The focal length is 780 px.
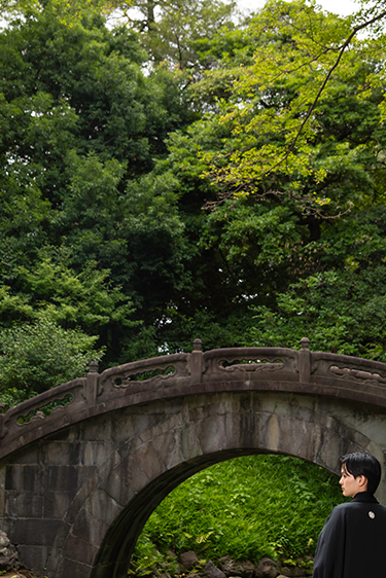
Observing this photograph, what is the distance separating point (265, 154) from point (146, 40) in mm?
20008

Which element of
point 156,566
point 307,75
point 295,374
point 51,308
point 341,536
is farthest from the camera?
point 51,308

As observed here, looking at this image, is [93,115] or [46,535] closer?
[46,535]

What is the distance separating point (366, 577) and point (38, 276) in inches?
647

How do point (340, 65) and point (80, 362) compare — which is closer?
point (340, 65)

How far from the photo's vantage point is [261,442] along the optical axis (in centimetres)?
1248

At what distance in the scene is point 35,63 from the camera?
2339 cm

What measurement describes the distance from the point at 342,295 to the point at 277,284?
3.30 metres

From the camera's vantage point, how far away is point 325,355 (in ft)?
39.5

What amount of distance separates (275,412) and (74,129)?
13563mm

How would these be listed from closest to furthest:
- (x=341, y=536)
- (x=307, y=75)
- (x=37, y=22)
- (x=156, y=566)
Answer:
1. (x=341, y=536)
2. (x=307, y=75)
3. (x=156, y=566)
4. (x=37, y=22)

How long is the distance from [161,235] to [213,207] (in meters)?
1.84

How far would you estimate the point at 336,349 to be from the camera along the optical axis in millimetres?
19116

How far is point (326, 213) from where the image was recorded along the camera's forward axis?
21400mm

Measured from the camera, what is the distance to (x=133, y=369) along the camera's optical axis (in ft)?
43.1

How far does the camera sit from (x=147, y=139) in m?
24.1

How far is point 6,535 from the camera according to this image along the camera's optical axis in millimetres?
13448

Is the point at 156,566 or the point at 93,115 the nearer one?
the point at 156,566

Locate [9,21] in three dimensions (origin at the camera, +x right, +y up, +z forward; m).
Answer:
(-5.11, 7.52, 22.87)

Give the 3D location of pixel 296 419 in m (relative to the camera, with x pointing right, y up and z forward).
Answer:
(1.66, -2.07, 12.30)

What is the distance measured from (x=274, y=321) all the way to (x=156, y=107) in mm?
7826

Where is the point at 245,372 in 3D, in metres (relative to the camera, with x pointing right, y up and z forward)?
(0.85, -1.35, 12.51)

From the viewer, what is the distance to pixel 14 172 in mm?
22022
